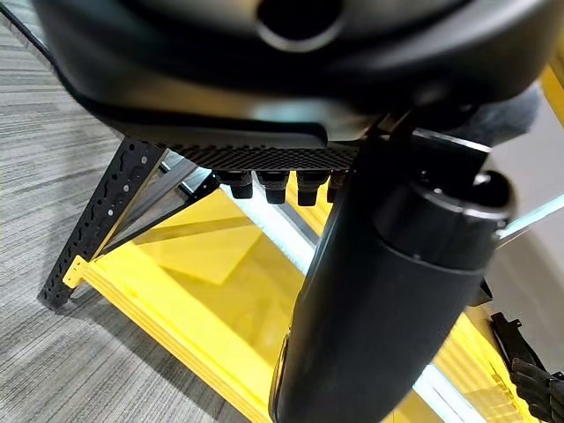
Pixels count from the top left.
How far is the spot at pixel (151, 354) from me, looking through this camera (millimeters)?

The camera is 616 mm from the spot at pixel (151, 354).

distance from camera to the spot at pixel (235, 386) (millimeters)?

The spot at pixel (235, 386) sits about 518 mm away.

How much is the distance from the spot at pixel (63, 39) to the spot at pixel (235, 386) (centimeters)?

Close to 59.4 cm.

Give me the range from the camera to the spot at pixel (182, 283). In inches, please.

It's 21.9 in away.

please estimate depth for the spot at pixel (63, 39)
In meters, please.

Its depth is about 0.044 m.

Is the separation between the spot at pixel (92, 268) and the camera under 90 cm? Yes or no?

Yes.

